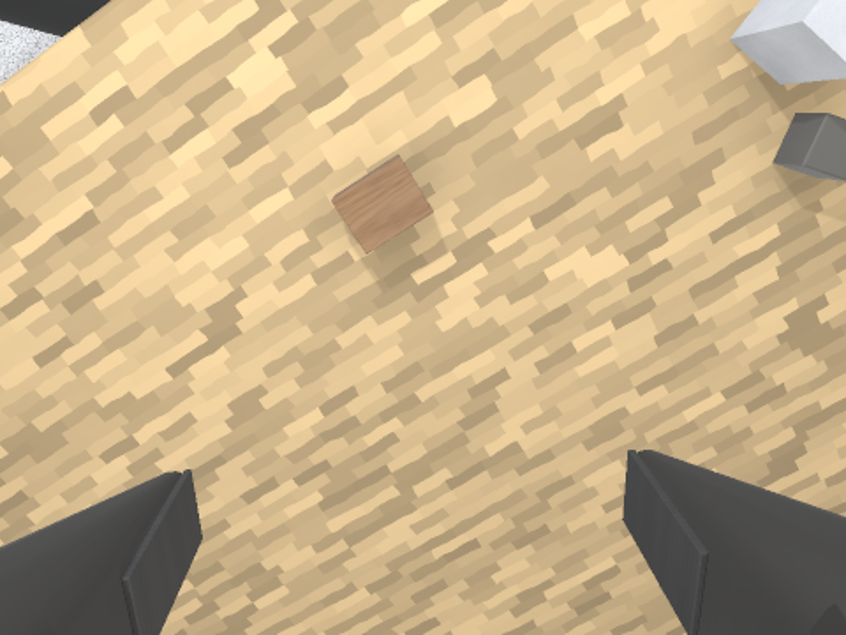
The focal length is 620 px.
> how should the end effector move to reach the cube located at column 822, row 145, relative to itself
The three-part move needed to put the fingertips on the cube located at column 822, row 145 is 25.8 centimetres to the right, 5.3 centimetres up and 28.6 centimetres forward.
> If the gripper moves 10 centimetres in the direction it points, is it still short of the block located at column 822, row 36, or not?
Yes
> Give me the side offset to the block located at column 381, row 203, measured from the fingertips.
Compared with the fingertips, the block located at column 381, row 203 sits off to the side by 1.1 centimetres to the left.
